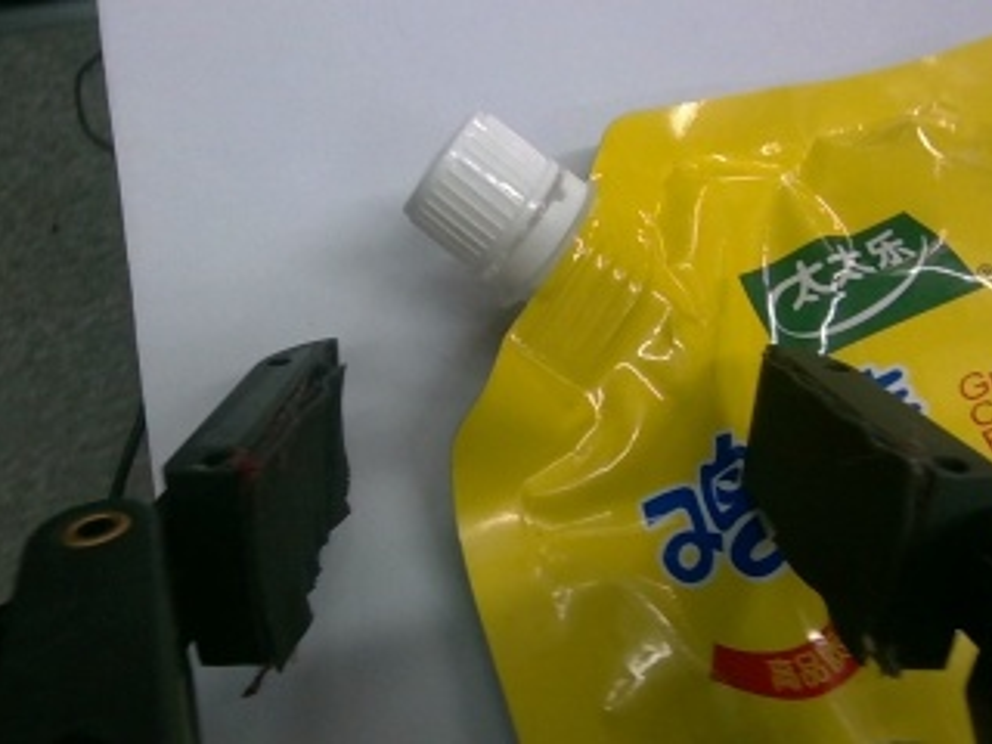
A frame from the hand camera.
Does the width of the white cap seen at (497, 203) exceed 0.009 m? yes
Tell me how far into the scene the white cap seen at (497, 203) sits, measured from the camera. about 9.8 cm
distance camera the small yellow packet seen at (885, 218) about 10.0 cm
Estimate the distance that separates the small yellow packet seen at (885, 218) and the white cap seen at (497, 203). about 5.8 cm
